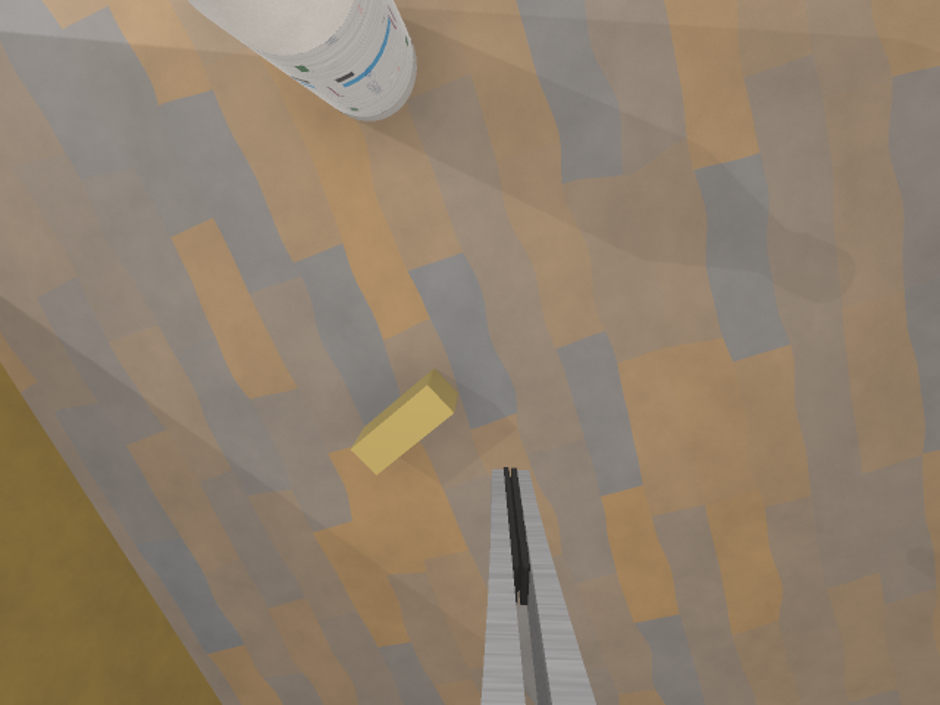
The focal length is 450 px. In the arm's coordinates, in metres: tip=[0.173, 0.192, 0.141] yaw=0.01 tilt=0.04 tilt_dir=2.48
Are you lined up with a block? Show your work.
Block: pixel (406, 422)
Where the gripper would land: (500, 325)
Gap right in the picture ≈ -0.069 m
Gap up in the picture ≈ -0.066 m
Picture right, in the arm's axes = (cos(yaw), sin(yaw)) = (cos(0.01), sin(0.01)) = (1.000, 0.010)
Picture up, in the arm's axes = (-sin(yaw), cos(yaw)) = (-0.010, 1.000)
Move = gap right · picture right + gap up · picture up = -0.069 · (1.000, 0.010) + (-0.066) · (-0.010, 1.000) = (-0.068, -0.067) m
Target = tip + move = (0.173, 0.192) + (-0.068, -0.067) = (0.105, 0.125) m
Distance to move = √((-0.068)² + (-0.067)²) = 0.095 m
Lined up (within 0.02 m)? 0.095 ≥ 0.02, so no
